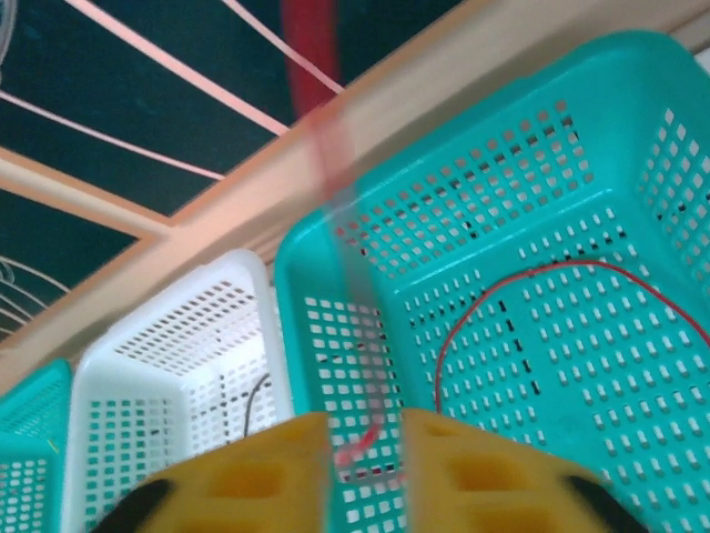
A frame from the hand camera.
<question>Give the depth of point column 406, row 381 relative to the camera.</question>
<answer>0.341 m</answer>
<question>If I drew a straight line from point column 140, row 408 to point column 237, row 136, how long would it be?</question>
<answer>0.303 m</answer>
<question>How far do you reckon point column 89, row 508 is from point column 516, row 272?</question>
<answer>0.416 m</answer>
<question>Need depth of point column 683, row 27 from the camera.</question>
<answer>0.310 m</answer>
<question>How far apart, point to point, are point column 406, row 381 and point column 125, row 370?</question>
<answer>0.294 m</answer>
